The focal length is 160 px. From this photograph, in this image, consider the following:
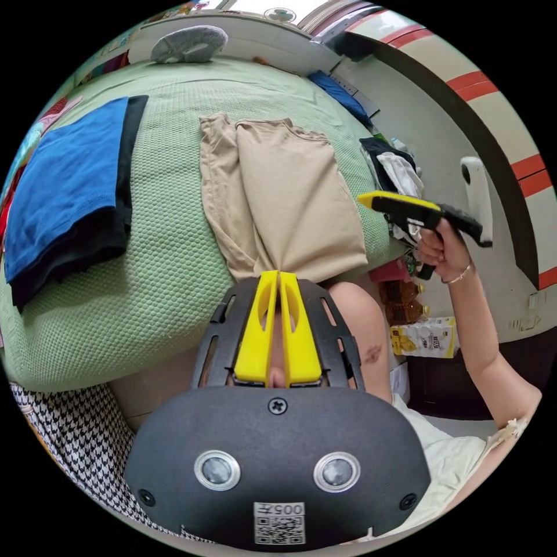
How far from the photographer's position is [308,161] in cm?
27.5

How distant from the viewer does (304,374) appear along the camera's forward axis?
63 millimetres

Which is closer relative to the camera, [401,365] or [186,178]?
[186,178]

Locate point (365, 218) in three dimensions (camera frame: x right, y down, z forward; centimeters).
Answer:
(22.4, -16.7, 38.0)

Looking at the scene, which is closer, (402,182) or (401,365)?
(402,182)

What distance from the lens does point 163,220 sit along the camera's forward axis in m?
0.186

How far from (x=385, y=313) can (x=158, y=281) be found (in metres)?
1.498

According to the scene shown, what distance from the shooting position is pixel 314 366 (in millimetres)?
66

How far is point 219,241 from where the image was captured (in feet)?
0.706

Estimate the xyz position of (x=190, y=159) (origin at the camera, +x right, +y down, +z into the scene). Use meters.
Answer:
(-0.158, -0.212, 0.208)

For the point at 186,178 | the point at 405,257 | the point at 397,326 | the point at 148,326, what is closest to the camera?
the point at 148,326

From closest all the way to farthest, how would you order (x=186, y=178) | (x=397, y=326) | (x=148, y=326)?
(x=148, y=326), (x=186, y=178), (x=397, y=326)

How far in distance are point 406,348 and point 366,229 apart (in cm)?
131.4

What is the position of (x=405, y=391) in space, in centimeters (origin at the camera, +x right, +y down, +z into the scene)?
(138.1, 122.5, 125.0)

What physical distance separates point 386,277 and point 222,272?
1.182 m

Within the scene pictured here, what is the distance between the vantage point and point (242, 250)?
0.230 metres

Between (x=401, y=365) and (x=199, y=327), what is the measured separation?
1851 mm

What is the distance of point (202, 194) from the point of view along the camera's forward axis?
8.36 inches

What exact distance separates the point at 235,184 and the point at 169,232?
0.427ft

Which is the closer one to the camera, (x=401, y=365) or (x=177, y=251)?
(x=177, y=251)

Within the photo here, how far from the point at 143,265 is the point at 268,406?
0.755 ft

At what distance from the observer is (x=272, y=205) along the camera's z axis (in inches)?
9.55

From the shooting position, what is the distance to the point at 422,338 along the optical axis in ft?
3.107
